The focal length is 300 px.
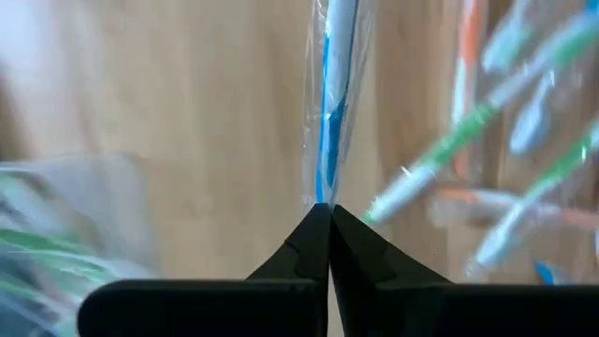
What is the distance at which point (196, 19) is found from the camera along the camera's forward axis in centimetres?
21.6

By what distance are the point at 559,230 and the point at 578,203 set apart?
2.3 centimetres

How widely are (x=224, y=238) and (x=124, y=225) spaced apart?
0.291 ft

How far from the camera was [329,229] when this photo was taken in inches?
3.41

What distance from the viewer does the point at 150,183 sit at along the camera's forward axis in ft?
0.822

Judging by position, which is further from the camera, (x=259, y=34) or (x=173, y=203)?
(x=173, y=203)

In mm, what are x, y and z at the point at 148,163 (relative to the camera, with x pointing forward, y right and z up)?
(246, -125, 6)

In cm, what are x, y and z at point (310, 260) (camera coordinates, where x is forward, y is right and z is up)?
(6.7, 0.2, -2.0)

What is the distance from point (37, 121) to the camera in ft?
0.811

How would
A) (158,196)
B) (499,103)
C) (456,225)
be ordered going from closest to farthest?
(499,103) → (456,225) → (158,196)

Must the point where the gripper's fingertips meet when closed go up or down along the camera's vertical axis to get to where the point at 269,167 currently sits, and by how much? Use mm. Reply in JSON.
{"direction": "up", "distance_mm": 22}

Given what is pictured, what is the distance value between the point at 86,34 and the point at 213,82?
10.4 centimetres

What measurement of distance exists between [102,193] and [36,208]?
0.049 m

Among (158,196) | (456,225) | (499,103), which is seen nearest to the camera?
(499,103)

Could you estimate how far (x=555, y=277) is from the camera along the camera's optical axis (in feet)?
0.758

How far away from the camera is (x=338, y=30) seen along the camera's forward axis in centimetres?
20.8

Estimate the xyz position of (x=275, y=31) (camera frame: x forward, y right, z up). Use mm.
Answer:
(212, -18, 98)

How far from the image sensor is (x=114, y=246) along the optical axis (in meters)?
0.258

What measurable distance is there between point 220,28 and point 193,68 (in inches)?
1.39

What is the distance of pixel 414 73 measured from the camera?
20.9cm

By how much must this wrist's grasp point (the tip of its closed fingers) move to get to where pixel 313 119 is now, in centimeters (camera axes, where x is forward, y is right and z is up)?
(11.5, -0.1, 5.7)

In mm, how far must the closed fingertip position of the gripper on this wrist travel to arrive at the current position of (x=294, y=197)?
132

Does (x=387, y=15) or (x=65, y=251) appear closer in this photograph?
(x=387, y=15)

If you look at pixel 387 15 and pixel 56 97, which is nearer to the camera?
pixel 387 15

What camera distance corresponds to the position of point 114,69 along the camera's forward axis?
23.1cm

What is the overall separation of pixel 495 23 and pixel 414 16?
0.167 ft

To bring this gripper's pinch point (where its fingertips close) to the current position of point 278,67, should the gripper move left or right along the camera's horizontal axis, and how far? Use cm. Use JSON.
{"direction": "left", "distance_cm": 2.7}
